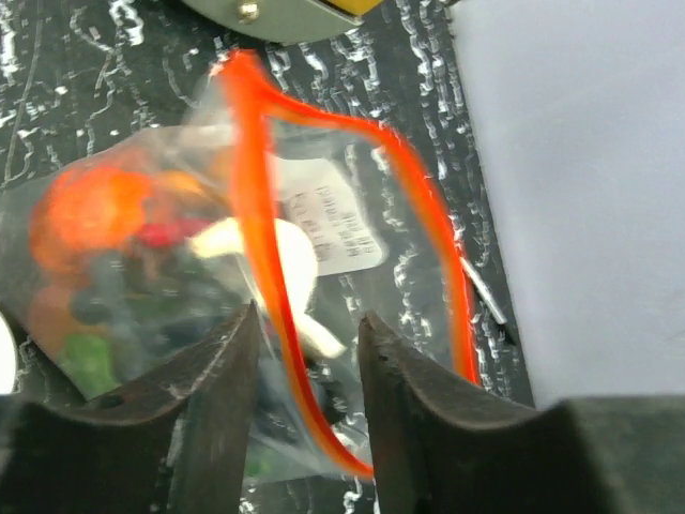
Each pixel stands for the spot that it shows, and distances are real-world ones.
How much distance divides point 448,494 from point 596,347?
28.34 inches

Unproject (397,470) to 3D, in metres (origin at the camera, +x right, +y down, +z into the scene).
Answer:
(0.009, 0.036, 0.079)

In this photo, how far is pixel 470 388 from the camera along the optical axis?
86 millimetres

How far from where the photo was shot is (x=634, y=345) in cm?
64.5

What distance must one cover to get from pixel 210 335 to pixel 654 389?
0.697 metres

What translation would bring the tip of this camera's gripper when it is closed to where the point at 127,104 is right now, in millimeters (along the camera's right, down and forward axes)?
(-172, -151, 236)

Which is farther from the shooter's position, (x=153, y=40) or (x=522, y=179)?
(x=522, y=179)

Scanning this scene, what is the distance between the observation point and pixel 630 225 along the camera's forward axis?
640mm

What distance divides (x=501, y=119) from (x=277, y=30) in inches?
17.48

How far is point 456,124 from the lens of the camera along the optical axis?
72.4 cm

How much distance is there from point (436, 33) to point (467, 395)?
76.9cm

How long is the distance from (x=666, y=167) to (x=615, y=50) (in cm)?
17.2

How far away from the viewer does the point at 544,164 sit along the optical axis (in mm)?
718

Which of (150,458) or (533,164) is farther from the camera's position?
(533,164)

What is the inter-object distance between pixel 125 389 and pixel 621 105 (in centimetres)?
73.0

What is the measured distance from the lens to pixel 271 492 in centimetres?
40.1

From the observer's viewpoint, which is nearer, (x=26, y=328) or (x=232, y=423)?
(x=232, y=423)

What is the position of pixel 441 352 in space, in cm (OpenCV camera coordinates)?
(12.3, 12.0, 58.8)

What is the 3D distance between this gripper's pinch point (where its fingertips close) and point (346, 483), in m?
0.367

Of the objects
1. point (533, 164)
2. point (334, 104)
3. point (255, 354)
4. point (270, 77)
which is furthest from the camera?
point (533, 164)

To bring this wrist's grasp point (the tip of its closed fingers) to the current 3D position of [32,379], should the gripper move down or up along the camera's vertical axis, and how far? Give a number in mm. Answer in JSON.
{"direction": "down", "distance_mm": 64}

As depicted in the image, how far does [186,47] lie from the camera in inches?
17.14

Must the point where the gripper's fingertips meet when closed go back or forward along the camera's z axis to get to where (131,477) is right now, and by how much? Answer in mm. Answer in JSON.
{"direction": "back", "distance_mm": 97}

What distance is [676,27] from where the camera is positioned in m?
0.593

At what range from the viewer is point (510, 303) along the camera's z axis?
28.33 inches

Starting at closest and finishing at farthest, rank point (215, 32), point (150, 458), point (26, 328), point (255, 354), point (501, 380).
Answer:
point (150, 458)
point (255, 354)
point (26, 328)
point (215, 32)
point (501, 380)

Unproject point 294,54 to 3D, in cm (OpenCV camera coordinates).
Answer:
(-5.5, -23.2, 52.8)
